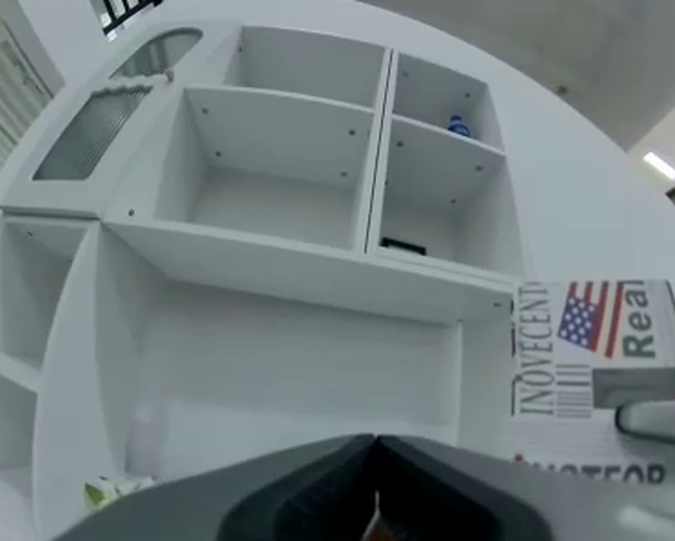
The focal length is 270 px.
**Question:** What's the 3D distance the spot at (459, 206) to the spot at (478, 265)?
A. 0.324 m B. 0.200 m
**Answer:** B.

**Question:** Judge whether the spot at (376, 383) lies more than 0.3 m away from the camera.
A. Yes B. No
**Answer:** A.

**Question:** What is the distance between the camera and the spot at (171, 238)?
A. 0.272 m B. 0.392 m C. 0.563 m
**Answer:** B.

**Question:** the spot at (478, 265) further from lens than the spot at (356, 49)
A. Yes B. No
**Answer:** B.

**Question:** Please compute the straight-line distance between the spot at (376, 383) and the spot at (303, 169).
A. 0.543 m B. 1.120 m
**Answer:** A.

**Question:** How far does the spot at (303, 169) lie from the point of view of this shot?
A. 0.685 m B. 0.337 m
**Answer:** A.

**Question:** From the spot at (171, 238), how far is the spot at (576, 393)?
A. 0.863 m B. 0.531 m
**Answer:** B.

